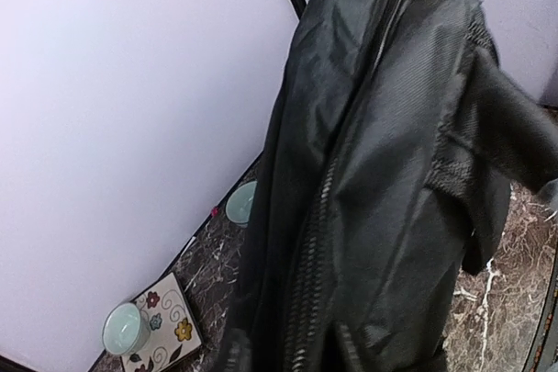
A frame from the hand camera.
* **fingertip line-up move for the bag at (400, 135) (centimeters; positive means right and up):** (4, 5)
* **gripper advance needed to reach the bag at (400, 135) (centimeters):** 5
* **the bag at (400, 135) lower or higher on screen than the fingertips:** higher
